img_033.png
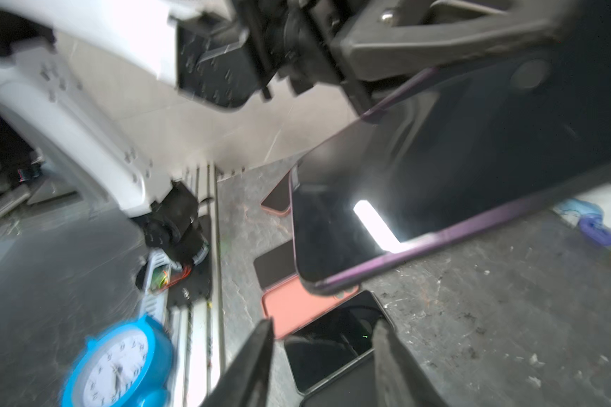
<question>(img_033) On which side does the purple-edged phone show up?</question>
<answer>right</answer>
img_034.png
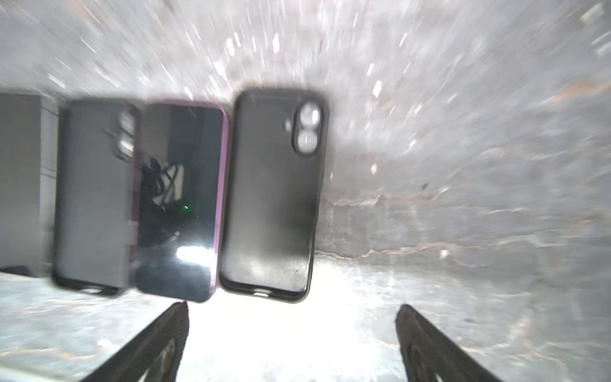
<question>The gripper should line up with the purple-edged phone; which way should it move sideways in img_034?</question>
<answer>left</answer>
